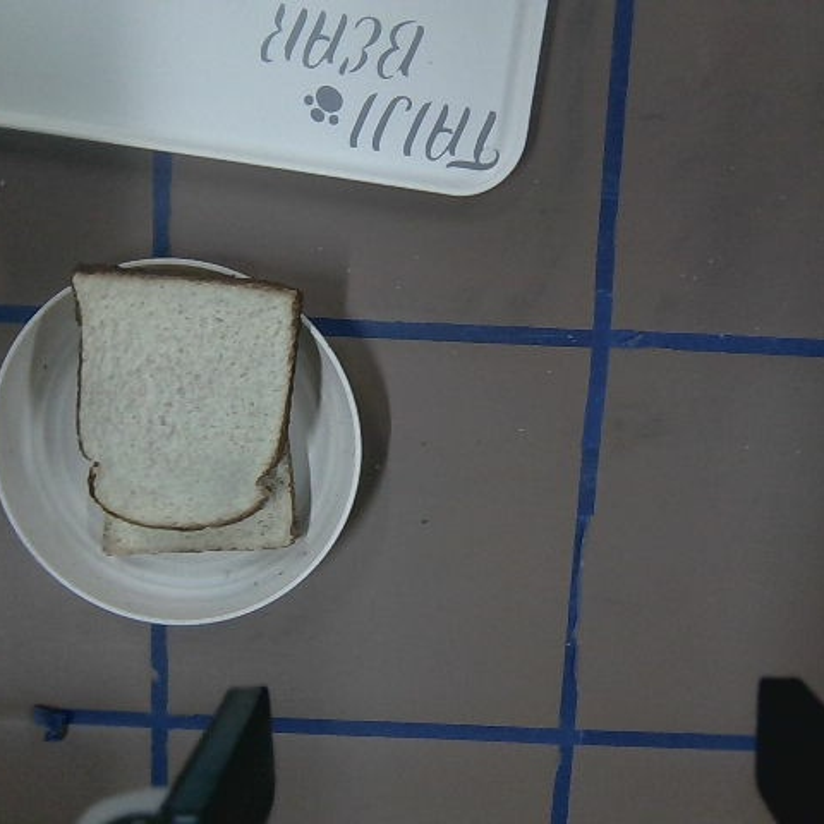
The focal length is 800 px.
* **the bread near (189, 356) z-depth (centimeters):** 40.1
* **required jaw opening for the bread near (189, 356) (centimeters):** 10.3
* **camera-to-plate near (40, 467) distance (centimeters):** 44.6
